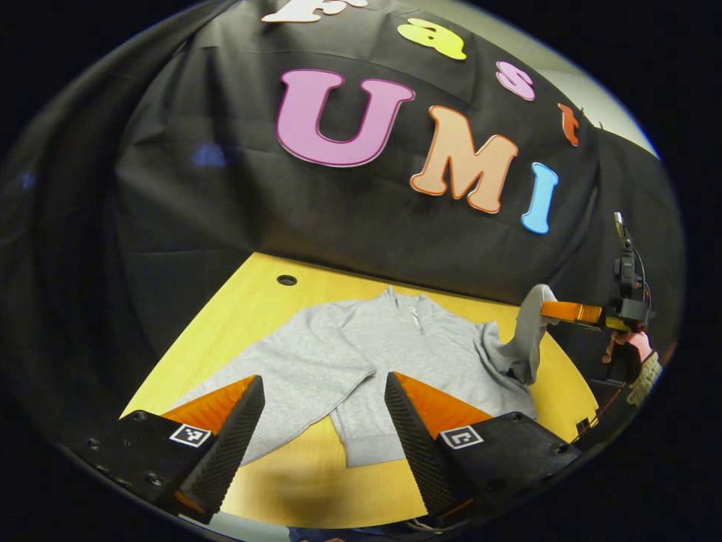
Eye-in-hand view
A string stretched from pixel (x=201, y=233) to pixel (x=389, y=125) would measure 0.61 m.
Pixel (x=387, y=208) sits 0.63 m from the camera.
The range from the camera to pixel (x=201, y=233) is 0.56 m.
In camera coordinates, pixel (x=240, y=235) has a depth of 0.63 m.
